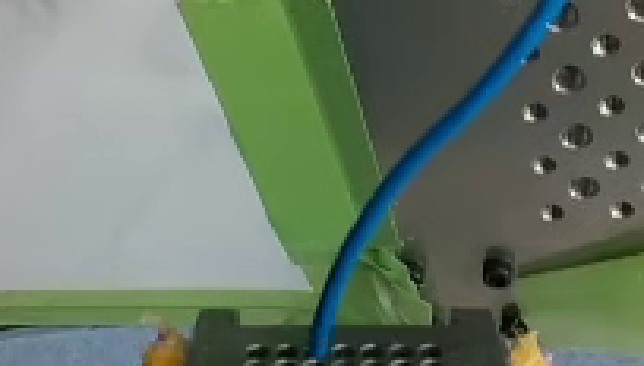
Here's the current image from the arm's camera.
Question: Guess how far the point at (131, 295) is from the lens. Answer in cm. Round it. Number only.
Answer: 39

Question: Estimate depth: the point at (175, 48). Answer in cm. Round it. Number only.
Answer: 28

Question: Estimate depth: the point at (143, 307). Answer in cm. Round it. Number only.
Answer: 39

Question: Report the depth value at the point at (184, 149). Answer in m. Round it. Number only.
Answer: 0.31

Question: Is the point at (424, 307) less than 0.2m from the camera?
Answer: no

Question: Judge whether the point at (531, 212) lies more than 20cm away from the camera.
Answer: yes

